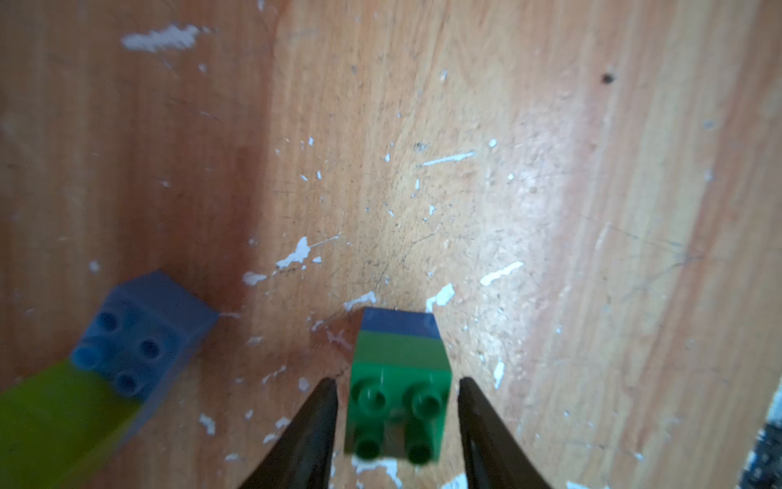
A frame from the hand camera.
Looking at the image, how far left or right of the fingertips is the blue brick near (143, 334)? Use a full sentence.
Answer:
The side offset from the fingertips to the blue brick near (143, 334) works out to 9.0 centimeters left.
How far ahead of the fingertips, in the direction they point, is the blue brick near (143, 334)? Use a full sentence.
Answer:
To be level with the blue brick near (143, 334), the gripper must still advance 1.0 centimeters.
